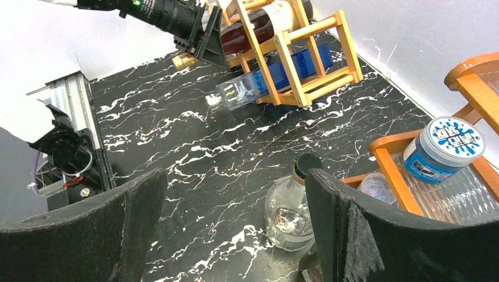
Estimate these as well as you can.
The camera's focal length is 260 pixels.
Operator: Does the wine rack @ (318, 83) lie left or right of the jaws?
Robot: right
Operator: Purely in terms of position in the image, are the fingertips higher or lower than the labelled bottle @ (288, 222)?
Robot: higher
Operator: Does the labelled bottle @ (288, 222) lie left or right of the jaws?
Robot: right
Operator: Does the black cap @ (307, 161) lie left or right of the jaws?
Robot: right
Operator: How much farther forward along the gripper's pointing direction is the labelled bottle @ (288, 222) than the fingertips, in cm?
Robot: 5.4 cm
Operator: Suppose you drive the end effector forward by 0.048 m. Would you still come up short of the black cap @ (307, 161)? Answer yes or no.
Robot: yes
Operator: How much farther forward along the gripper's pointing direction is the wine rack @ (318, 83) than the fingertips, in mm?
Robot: 290 mm
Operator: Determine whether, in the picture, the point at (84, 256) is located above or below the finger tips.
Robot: below
